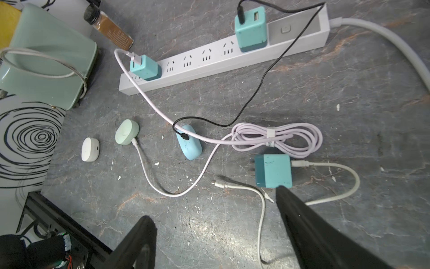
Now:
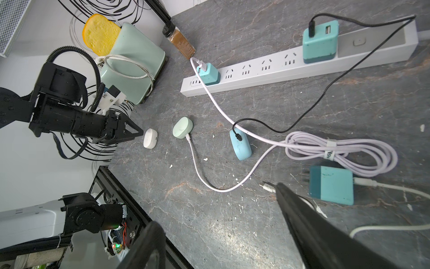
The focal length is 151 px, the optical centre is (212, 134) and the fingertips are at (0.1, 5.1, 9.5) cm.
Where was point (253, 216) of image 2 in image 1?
[209, 215]
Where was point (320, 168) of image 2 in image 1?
[263, 157]
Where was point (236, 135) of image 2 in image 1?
[181, 134]
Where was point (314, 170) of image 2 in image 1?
[258, 160]
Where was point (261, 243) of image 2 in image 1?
[219, 241]
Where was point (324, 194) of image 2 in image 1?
[268, 182]
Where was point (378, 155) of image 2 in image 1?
[308, 137]
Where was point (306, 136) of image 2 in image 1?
[249, 127]
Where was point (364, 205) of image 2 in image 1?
[301, 184]
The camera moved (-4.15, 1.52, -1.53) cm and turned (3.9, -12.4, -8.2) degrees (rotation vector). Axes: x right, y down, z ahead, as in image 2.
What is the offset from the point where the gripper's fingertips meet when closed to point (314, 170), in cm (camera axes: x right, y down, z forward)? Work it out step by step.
Same point in image 1: (258, 160)
Lens distortion: small
With the camera's turn undone = (258, 160) rotated by (-3.9, 12.4, 8.2) degrees = (292, 183)
Shift in x = 292 - 314 = -22 px
Pixels from centre = 292 - 212 = 80 px
Depth = (focal length × move right - pixels from centre × move ahead) / shift = (151 × (-4.15) - 80 × (-1.53)) / (-22) = (-626.65 - (-122.4)) / (-22) = -504.25 / (-22) = 22.9 cm
Right of the camera ≈ 15.5 cm
Down from the camera ≈ 5.2 cm
Offset = (right, down, depth) - fingertips = (15.5, 5.2, 22.9) - (0.1, 5.1, 9.5) = (15.4, 0.1, 13.4) cm
Between the fingers? no
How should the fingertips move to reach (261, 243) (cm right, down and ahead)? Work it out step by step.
Same point in image 1: (219, 241)
Lens distortion: small
With the camera's turn undone = (219, 241) rotated by (-3.9, 12.4, 8.2) degrees = (236, 262)
Shift in x = 236 - 261 = -25 px
Pixels from centre = 236 - 212 = 24 px
Depth = (focal length × move right - pixels from centre × move ahead) / shift = (151 × (-4.15) - 24 × (-1.53)) / (-25) = (-626.65 - (-36.72)) / (-25) = -589.93 / (-25) = 23.6 cm
Right of the camera ≈ 7.7 cm
Down from the camera ≈ 16.0 cm
Offset = (right, down, depth) - fingertips = (7.7, 16.0, 23.6) - (0.1, 5.1, 9.5) = (7.6, 10.9, 14.1) cm
Between the fingers? no
